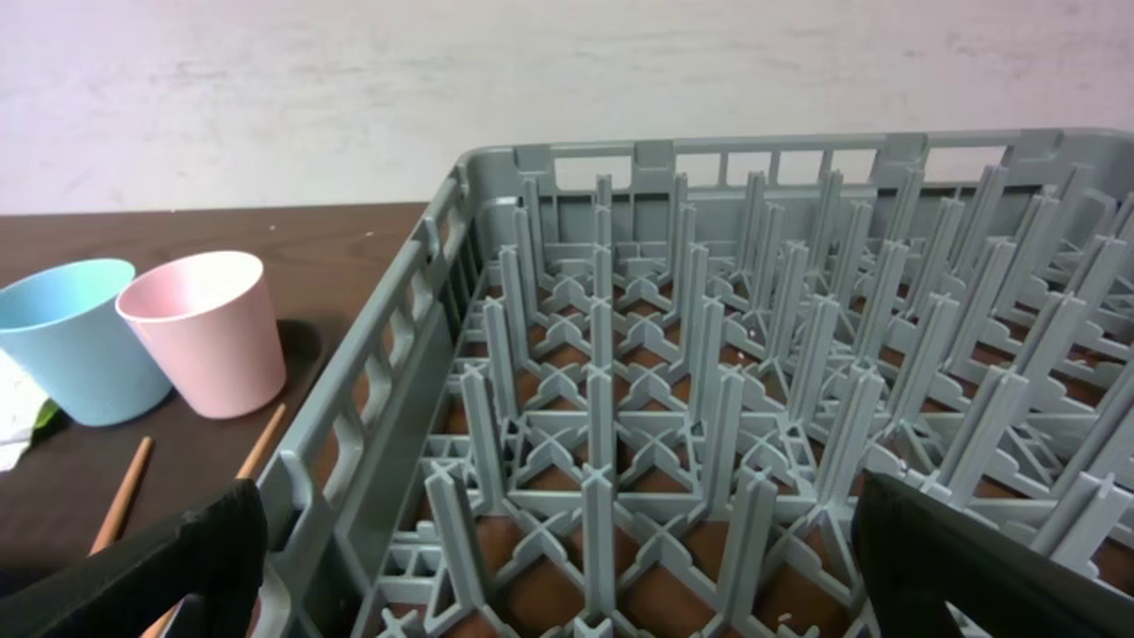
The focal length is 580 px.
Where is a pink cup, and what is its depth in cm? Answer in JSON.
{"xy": [186, 328], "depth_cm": 30.2}
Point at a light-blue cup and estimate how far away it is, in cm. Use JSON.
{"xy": [68, 339], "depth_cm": 30.7}
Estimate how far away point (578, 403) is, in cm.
33.5
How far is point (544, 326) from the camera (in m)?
0.402
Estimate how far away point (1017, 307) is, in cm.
38.5
